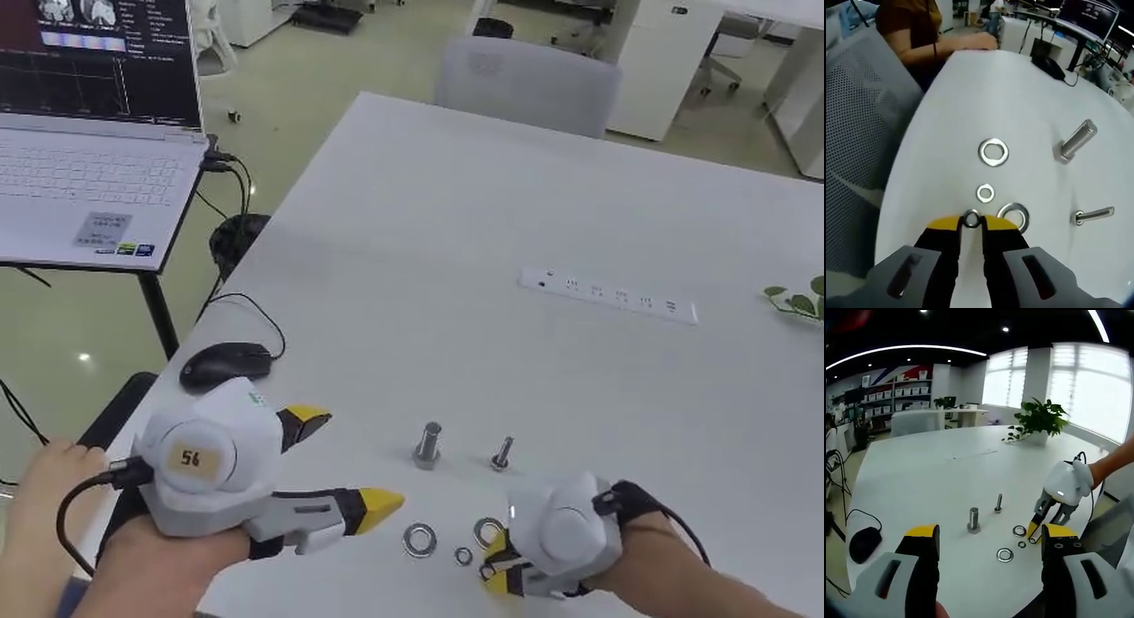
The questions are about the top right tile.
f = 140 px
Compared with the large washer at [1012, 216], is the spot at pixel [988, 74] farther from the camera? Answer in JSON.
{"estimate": true}
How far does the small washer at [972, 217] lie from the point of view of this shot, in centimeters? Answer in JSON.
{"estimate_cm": 12.3}
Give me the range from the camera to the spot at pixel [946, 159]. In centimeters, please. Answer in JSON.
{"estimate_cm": 15.0}
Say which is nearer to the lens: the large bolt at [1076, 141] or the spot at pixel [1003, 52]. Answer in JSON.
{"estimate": "large bolt at [1076, 141]"}
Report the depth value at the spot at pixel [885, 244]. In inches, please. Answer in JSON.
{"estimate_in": 3.8}
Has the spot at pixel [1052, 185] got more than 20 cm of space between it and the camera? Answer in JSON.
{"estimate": false}
